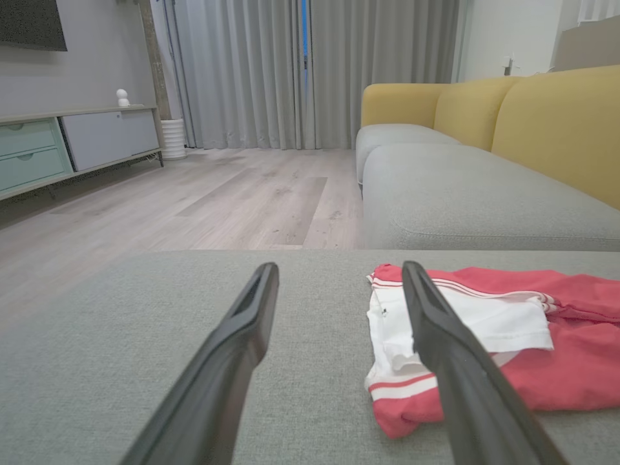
- From where the camera is, is pixel (352, 41) the more distant one compared to pixel (63, 227)? Format: JSON
- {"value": true}
- What depth does the camera see pixel (67, 268) at in metres? Format: JSON
- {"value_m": 1.20}
- Which one is closer to the lens, pixel (15, 55) or pixel (324, 45), in this image? Format: JSON
- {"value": "pixel (15, 55)"}
- So how far is pixel (270, 19) from pixel (324, 45) in metres? Format: JSON
- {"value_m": 0.58}
- Is pixel (176, 282) nearer the camera than pixel (270, 19) is? Format: JSON
- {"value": true}
- Pixel (176, 282) to pixel (352, 41), how far in metres? Format: JSON
- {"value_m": 3.46}
